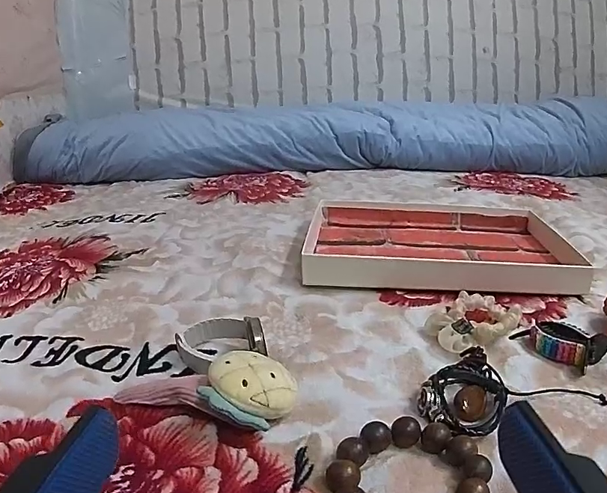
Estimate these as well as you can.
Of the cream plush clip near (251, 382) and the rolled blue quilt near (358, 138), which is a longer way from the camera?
The rolled blue quilt
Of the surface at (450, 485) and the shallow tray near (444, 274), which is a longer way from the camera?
The shallow tray near (444, 274)
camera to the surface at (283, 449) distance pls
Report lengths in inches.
About 10.4 inches
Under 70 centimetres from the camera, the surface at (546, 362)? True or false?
True
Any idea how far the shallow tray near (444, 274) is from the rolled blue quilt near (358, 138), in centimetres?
About 67.1 centimetres
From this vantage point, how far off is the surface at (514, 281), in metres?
About 0.456 metres
